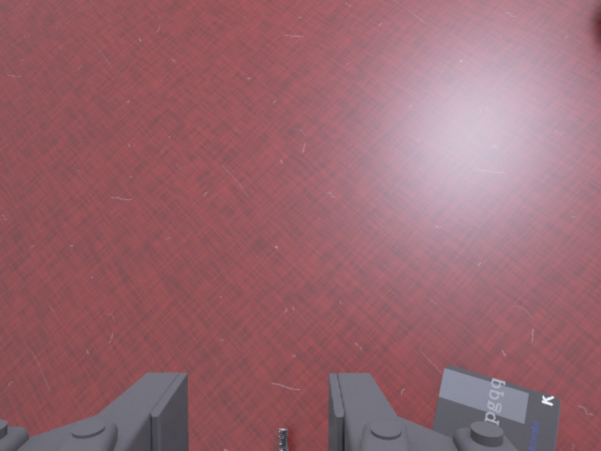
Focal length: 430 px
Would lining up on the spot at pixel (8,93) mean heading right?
no
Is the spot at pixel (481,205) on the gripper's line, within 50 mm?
no
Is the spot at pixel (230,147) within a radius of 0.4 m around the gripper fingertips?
yes
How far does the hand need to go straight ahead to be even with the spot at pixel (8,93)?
Something like 26.2 cm.
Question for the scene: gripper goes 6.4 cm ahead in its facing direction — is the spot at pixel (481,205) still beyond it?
yes
